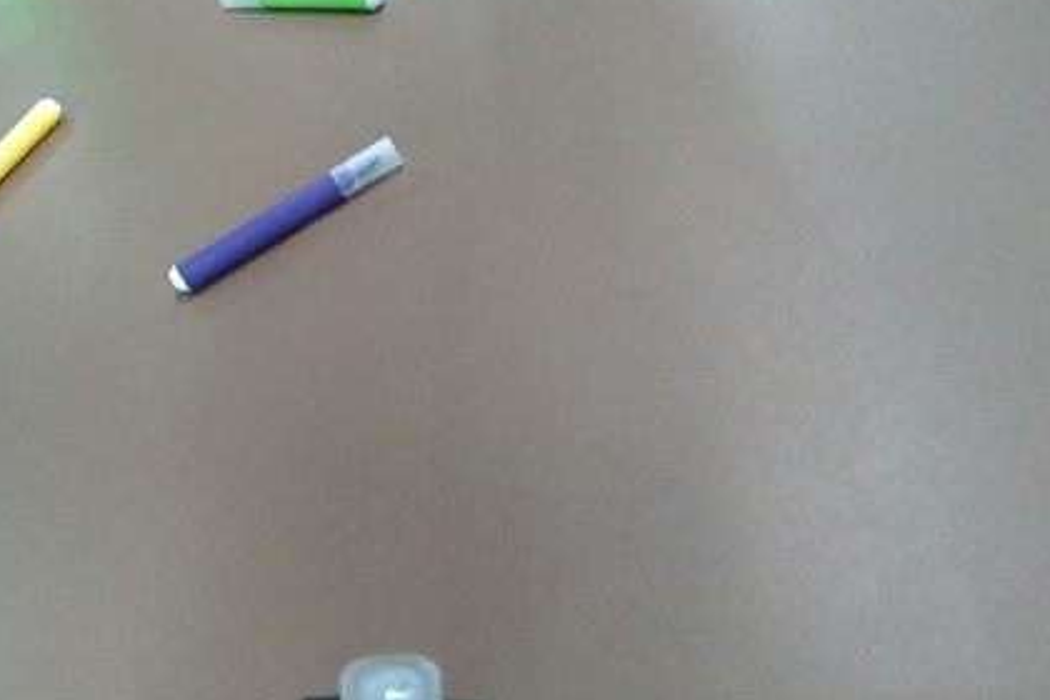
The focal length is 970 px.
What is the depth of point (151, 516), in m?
0.418
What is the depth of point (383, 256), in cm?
45.9
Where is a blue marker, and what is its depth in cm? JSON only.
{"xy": [363, 168], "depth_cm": 48.8}
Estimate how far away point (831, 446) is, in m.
0.331
